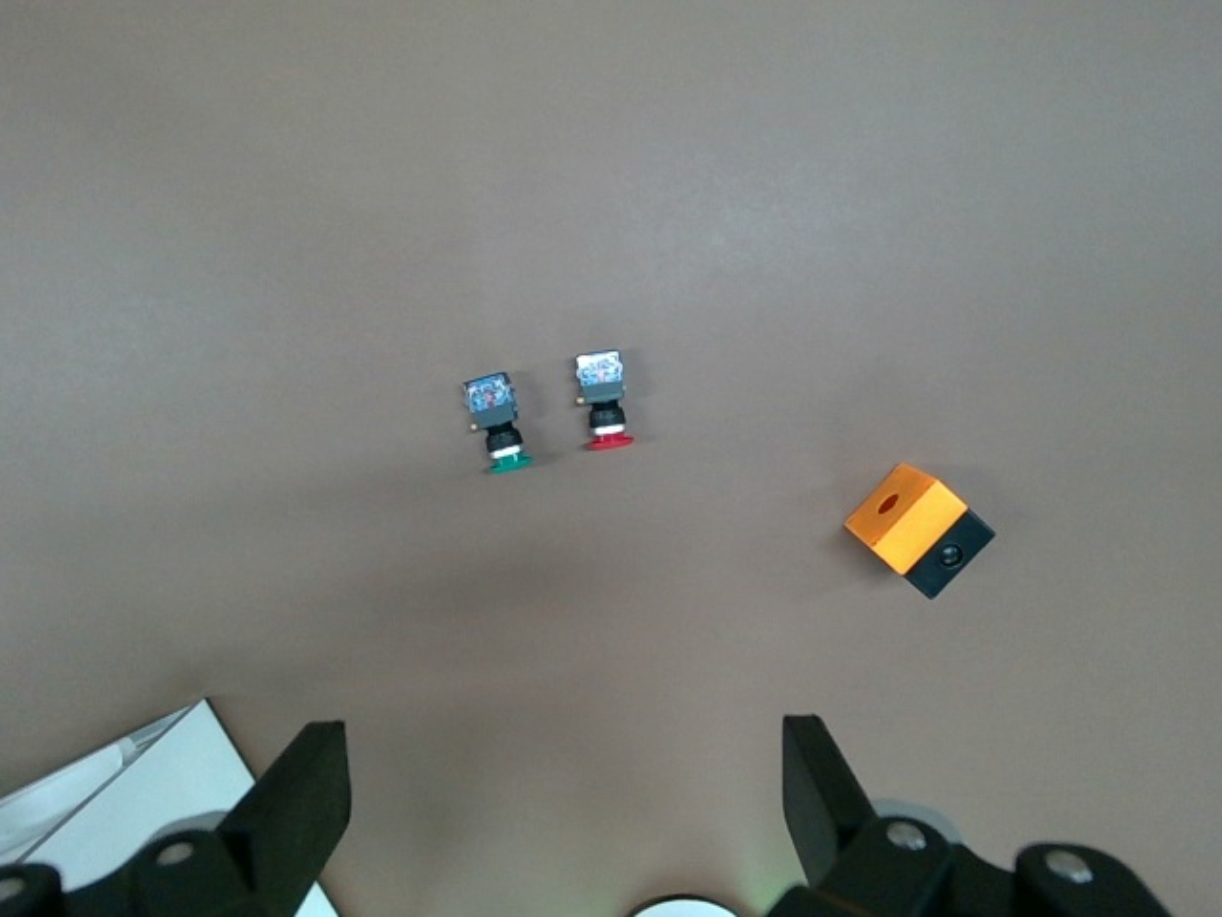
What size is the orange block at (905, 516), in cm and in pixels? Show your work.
Actual span ≈ 7.1 cm
Edge pixels: (873, 552), (938, 481)
Apparent span = √((938 - 873)² + (552 - 481)²) = 96 px
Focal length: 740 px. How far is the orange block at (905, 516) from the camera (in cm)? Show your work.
Distance from the camera = focal length × actual span / apparent span = 740 × 7.1 / 96 = 54.7 cm
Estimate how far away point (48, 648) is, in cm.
65.9
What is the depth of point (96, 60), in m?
0.564
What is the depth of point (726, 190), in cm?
58.2
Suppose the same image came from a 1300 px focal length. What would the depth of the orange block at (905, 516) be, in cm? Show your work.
Distance from the camera = focal length × actual span / apparent span = 1300 × 7.1 / 96 = 96.1 cm
